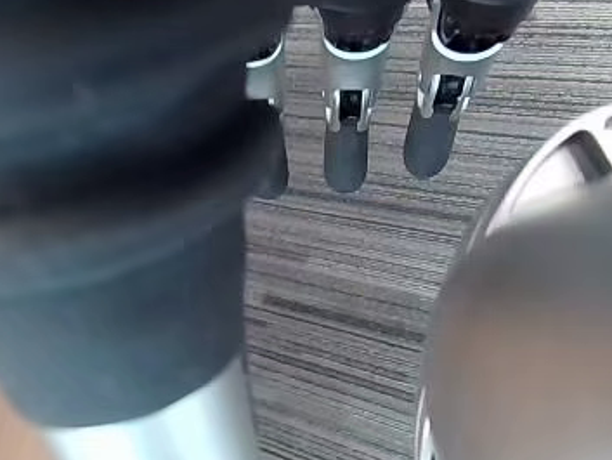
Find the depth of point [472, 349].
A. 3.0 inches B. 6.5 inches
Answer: A. 3.0 inches
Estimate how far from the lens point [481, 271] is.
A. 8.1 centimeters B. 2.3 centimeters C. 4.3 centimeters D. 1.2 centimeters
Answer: A. 8.1 centimeters
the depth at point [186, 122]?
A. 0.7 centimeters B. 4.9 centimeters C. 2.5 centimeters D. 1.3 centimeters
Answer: B. 4.9 centimeters
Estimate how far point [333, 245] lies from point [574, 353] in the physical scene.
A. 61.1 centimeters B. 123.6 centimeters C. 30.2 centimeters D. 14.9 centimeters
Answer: A. 61.1 centimeters
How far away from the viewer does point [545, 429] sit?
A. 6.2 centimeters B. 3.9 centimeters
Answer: A. 6.2 centimeters
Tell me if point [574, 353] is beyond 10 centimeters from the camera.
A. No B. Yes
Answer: A. No
